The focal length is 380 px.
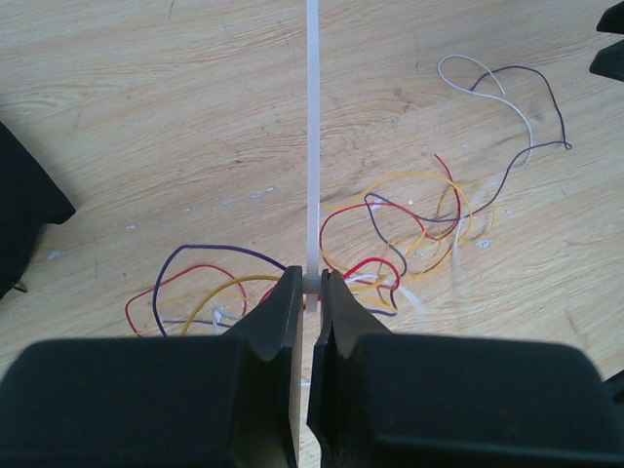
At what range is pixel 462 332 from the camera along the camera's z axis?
1.187 feet

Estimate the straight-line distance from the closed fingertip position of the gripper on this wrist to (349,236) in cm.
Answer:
22.4

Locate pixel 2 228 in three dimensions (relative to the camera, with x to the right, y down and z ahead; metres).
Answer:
(-0.250, -0.005, 0.305)

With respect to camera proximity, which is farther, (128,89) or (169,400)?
(128,89)

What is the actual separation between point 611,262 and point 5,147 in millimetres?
587

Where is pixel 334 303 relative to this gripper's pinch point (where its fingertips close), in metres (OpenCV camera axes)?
(0.012, 0.000, -0.048)

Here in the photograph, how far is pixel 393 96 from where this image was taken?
41.1cm

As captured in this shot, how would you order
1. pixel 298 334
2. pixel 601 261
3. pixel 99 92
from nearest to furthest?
pixel 298 334
pixel 99 92
pixel 601 261

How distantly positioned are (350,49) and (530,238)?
10.99 inches

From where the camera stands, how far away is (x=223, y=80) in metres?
0.389

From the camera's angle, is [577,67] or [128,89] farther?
[577,67]

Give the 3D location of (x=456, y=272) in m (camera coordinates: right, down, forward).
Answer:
(0.142, 0.037, 0.374)

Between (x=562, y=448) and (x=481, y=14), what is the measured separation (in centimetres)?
53.9

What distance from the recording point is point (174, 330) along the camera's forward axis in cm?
32.9

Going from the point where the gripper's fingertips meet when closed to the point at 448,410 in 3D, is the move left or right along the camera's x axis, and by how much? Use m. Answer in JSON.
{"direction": "right", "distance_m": 0.017}

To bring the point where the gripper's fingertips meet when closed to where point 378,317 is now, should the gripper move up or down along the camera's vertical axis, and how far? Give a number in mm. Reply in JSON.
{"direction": "down", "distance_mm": 59}

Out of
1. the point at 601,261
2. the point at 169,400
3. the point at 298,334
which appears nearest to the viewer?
the point at 169,400

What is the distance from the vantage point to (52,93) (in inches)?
14.27

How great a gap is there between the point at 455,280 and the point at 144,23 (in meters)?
0.410

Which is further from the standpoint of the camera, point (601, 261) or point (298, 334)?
point (601, 261)

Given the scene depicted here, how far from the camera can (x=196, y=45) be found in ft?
1.293

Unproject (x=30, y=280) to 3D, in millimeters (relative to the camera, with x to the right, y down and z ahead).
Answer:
(-241, 39, 324)

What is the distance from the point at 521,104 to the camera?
0.429m

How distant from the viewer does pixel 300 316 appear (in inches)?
3.67

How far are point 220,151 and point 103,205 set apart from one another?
0.385ft

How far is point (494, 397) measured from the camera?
31mm
